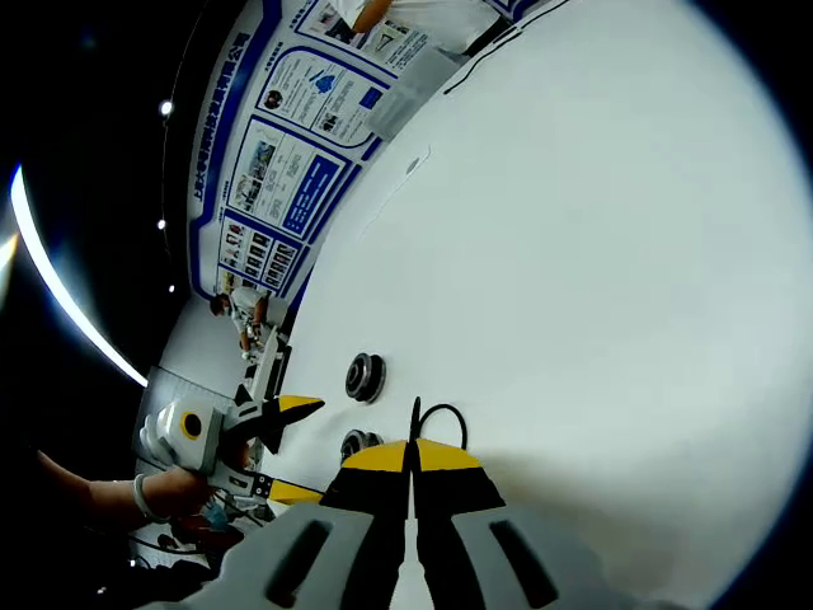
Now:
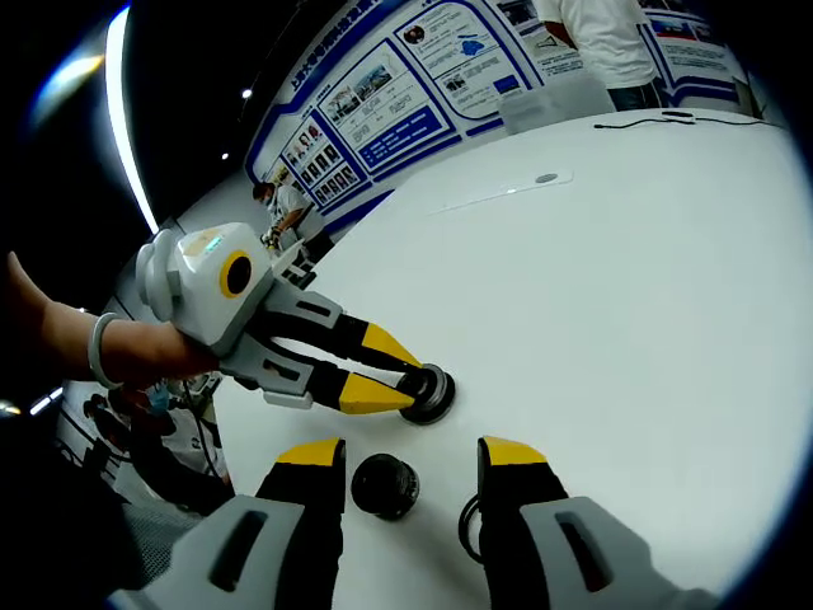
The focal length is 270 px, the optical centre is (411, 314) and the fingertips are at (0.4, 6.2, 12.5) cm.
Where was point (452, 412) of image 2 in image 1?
[386, 389]
